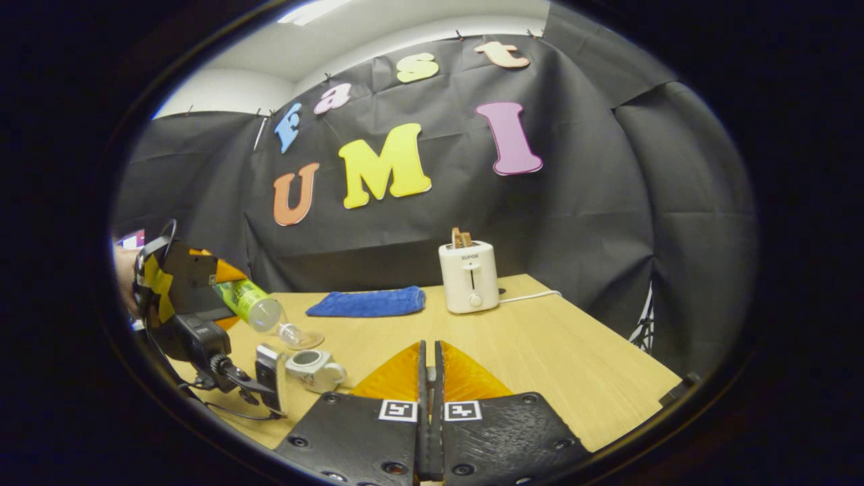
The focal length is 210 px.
Q: For a two-finger grasp, how wide is the white toaster?
A: 10.2 inches
B: 4.7 inches
A: B
Q: Can you estimate how far the blue cloth seen at (385,302) is from the white toaster seen at (469,274)?
A: 10.5 inches
B: 5.5 inches
A: A
Q: Find the distance between the blue cloth and the camera.
A: 40.1 inches
B: 22.6 inches
C: 12.8 inches
D: 7.2 inches
A: B
